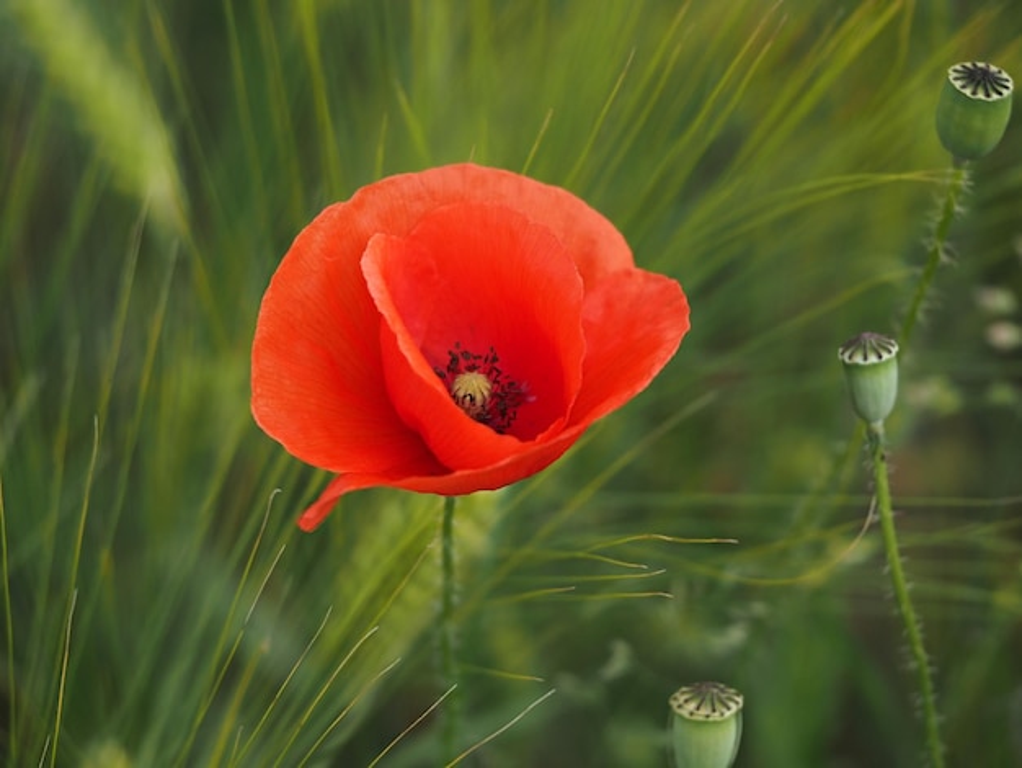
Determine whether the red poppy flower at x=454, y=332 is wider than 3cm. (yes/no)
Yes.
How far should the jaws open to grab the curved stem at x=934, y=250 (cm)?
0.2cm.
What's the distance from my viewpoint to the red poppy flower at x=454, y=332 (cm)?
38.1cm.
